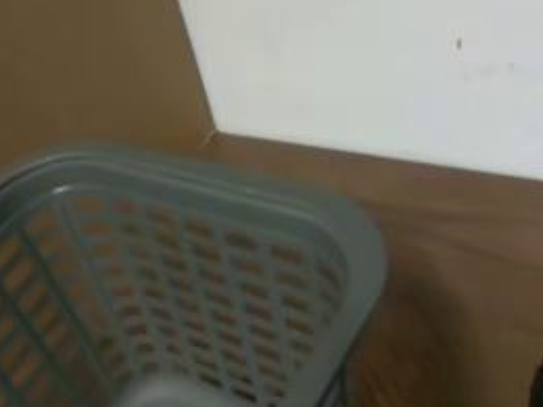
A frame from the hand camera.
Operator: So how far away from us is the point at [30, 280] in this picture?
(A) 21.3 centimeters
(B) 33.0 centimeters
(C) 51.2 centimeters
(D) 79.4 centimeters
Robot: (C) 51.2 centimeters
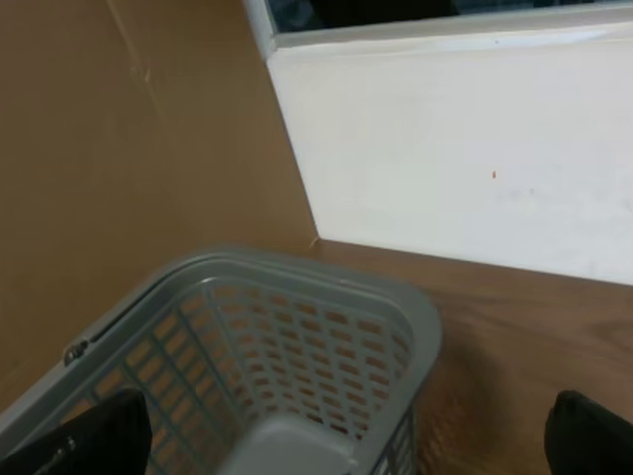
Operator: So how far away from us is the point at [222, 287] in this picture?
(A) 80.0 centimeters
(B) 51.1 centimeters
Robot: (B) 51.1 centimeters
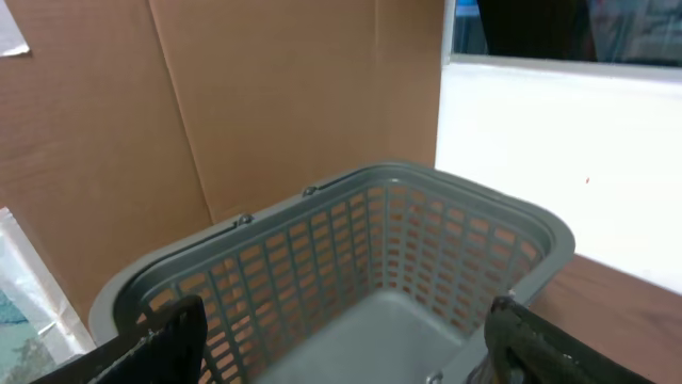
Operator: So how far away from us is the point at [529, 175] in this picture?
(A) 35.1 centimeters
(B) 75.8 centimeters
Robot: (B) 75.8 centimeters
